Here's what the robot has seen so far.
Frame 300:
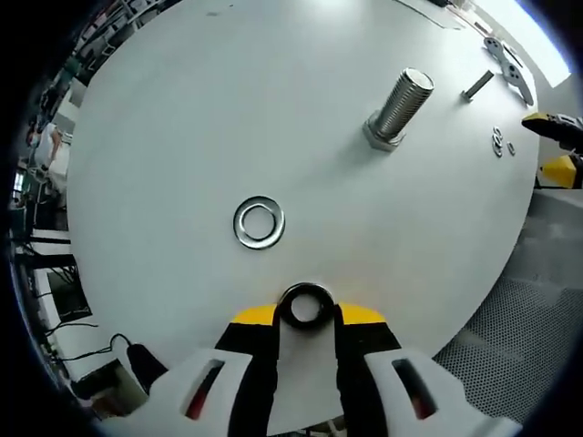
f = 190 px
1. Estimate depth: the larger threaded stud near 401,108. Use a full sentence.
Along the camera's viewing axis, the larger threaded stud near 401,108 is 3.4in out.
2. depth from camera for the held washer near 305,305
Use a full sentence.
The held washer near 305,305 sits 4.9in from the camera.
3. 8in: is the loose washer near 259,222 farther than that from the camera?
no
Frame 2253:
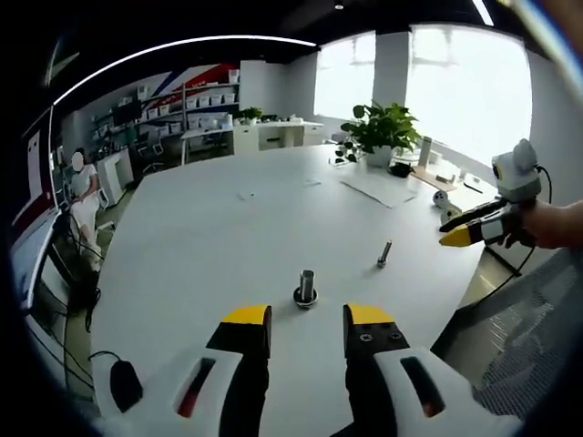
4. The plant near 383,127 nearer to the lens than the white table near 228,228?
no
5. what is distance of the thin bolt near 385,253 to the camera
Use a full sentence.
In camera coordinates, the thin bolt near 385,253 has a depth of 13.1in.
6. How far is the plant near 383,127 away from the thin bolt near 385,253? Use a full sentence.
The segment joining the plant near 383,127 and the thin bolt near 385,253 has a length of 28.3in.
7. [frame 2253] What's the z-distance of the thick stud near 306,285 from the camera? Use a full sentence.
The thick stud near 306,285 appears at a camera distance of 9.9in.
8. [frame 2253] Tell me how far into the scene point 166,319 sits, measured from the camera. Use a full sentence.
From where the picture was taken, point 166,319 is about 8.8in away.
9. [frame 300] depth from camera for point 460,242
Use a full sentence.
Point 460,242 lies at roughly 4.9in from the camera.
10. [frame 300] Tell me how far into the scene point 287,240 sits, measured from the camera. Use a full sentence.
The camera is separated from point 287,240 by 5.0in.
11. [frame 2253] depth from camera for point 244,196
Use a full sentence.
The depth of point 244,196 is 23.0in.
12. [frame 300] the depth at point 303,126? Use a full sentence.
The camera is separated from point 303,126 by 5.3in.
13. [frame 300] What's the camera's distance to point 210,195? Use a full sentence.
The distance from the camera to point 210,195 is 5.2in.
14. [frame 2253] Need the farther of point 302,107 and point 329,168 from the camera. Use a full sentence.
Of point 302,107 and point 329,168, the one farther from the camera is point 302,107.
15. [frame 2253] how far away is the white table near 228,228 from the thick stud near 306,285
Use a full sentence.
Measured in 3D, the distance from the thick stud near 306,285 to the white table near 228,228 is 10.7in.
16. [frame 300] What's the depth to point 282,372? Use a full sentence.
Looking through the camera, point 282,372 is about 4.7in away.
